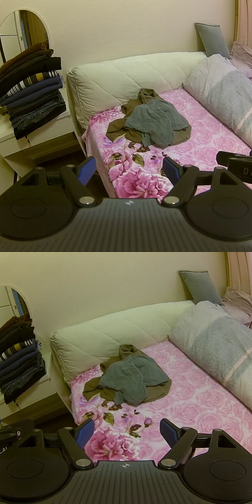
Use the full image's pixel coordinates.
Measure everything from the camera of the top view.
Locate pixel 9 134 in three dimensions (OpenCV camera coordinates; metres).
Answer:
(-0.707, 0.050, 0.654)

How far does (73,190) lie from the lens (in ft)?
0.226

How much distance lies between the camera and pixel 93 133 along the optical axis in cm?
80.7

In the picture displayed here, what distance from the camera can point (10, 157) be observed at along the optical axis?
2.643 ft

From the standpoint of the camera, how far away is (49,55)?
0.577 metres

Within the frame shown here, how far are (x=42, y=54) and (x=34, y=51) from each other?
1.99 inches

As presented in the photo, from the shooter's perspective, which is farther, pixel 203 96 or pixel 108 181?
pixel 203 96

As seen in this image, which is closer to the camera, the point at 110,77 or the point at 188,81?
the point at 110,77

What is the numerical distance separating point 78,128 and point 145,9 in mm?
1111

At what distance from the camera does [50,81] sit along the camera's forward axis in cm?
61.6

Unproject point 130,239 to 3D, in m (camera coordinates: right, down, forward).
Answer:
(0.001, 0.040, 0.039)

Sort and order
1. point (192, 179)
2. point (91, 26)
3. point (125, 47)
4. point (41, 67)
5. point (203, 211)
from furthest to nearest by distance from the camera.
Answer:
point (125, 47) → point (91, 26) → point (41, 67) → point (192, 179) → point (203, 211)

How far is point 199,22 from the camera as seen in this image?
1.009 metres

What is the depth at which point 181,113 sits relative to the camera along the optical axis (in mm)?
874

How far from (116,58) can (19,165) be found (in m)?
1.163

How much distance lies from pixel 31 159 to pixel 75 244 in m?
1.416

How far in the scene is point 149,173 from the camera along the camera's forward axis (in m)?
0.579
